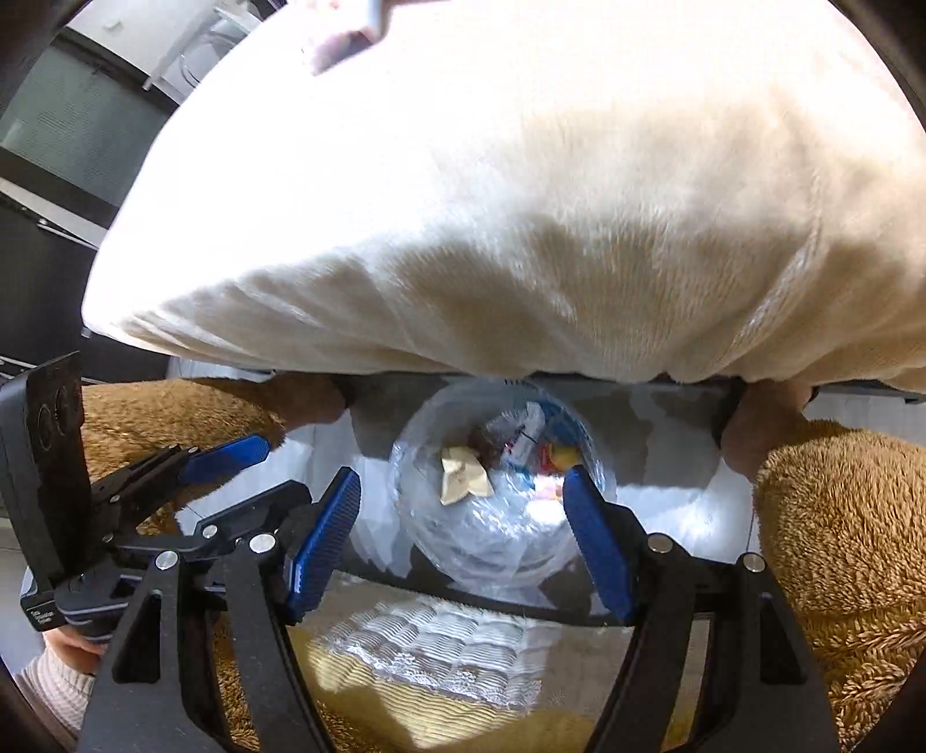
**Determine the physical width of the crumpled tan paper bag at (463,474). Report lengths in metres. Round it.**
0.06

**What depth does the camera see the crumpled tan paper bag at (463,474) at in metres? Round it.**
0.48

